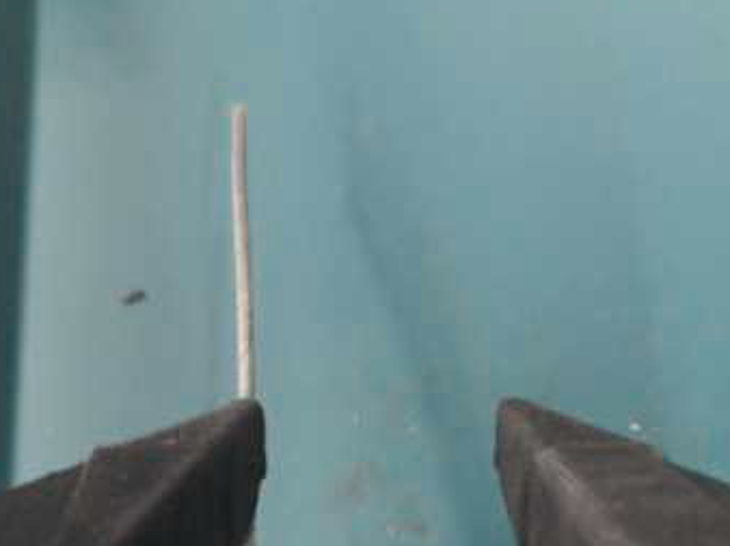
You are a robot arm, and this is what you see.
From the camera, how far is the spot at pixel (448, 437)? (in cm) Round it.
It's about 22 cm away.
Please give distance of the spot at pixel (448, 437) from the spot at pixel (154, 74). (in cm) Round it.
The distance is about 8 cm.
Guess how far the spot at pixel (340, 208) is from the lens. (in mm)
Somewhere near 230 mm.
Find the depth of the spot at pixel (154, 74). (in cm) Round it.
24 cm, roughly.
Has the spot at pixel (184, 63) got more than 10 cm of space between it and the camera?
yes
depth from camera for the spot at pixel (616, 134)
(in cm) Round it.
I'd say 23 cm.
